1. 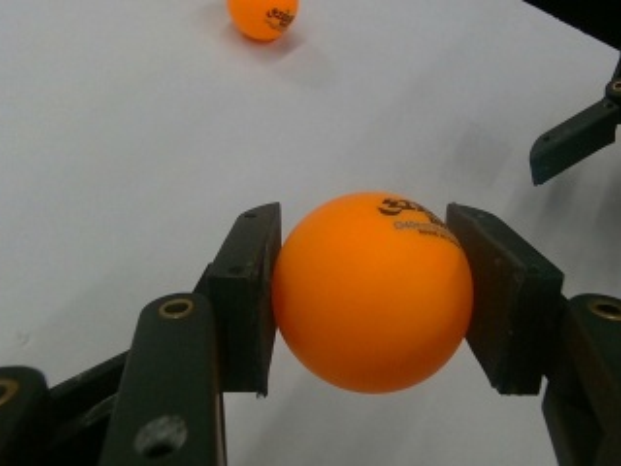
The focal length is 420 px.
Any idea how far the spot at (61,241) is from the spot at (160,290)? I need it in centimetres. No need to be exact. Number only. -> 4
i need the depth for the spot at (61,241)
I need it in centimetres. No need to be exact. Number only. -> 16
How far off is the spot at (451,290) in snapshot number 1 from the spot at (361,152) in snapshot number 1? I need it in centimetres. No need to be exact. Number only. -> 15
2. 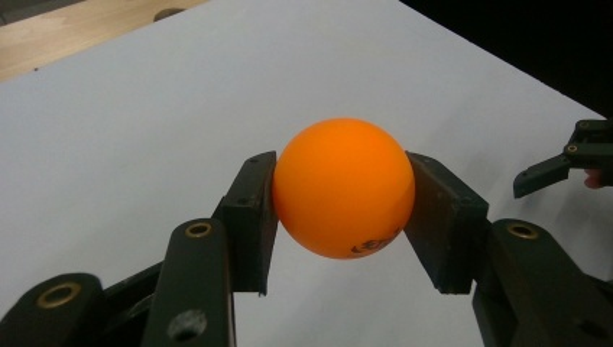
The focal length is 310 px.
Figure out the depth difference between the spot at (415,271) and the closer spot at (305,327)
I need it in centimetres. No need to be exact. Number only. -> 3
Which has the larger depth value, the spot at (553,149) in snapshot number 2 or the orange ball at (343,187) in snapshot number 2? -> spot at (553,149) in snapshot number 2
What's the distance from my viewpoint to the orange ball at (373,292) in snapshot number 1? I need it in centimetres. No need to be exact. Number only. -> 8
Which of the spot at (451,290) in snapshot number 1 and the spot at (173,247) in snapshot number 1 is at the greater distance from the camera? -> spot at (173,247) in snapshot number 1
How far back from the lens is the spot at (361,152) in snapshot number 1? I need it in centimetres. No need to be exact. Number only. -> 22
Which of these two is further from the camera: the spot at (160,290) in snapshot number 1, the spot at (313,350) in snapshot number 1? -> spot at (160,290) in snapshot number 1
